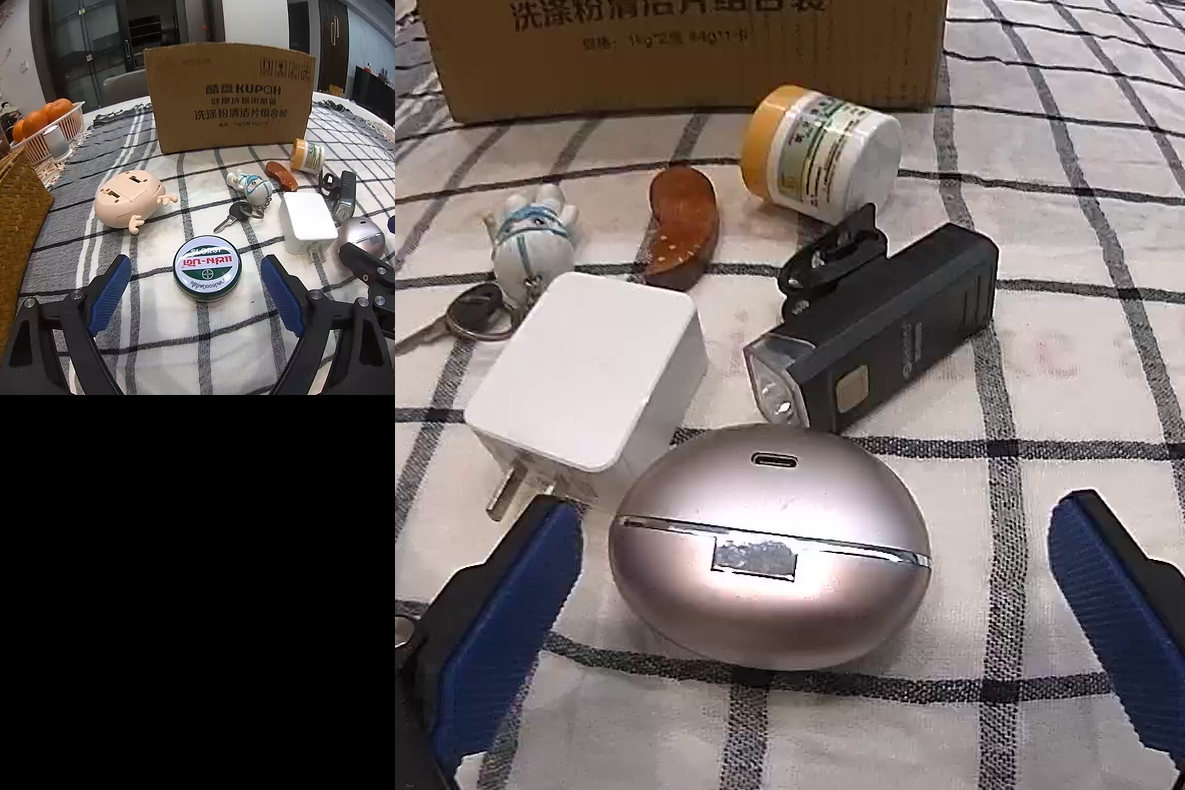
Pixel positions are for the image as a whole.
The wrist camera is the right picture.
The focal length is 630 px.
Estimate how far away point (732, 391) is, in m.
0.164
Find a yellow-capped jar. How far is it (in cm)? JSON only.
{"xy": [820, 154], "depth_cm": 18.1}
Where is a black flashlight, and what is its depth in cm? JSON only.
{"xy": [874, 325], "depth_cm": 14.2}
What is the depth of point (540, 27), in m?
0.226
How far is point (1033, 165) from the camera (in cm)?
23.2
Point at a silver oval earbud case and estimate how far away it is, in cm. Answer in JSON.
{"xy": [767, 546], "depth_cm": 10.5}
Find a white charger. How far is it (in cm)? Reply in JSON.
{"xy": [591, 389], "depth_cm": 13.6}
